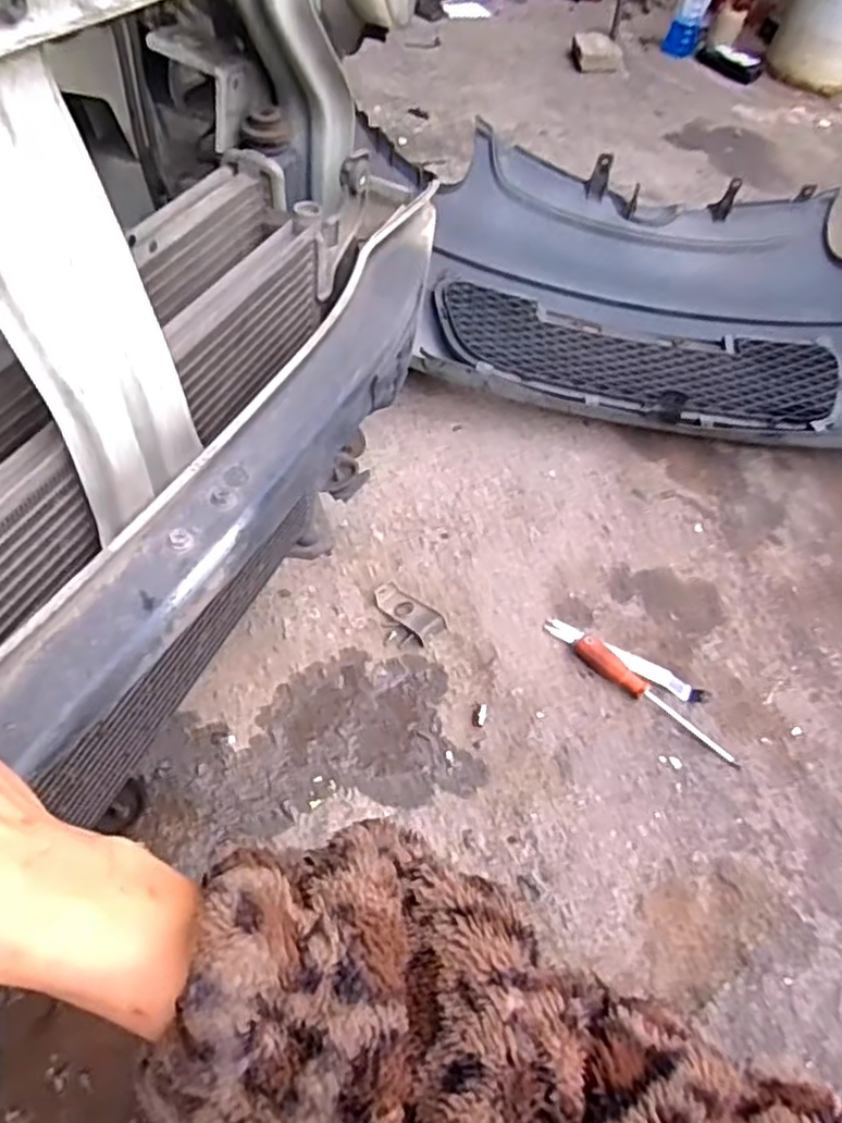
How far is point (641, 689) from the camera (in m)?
0.984
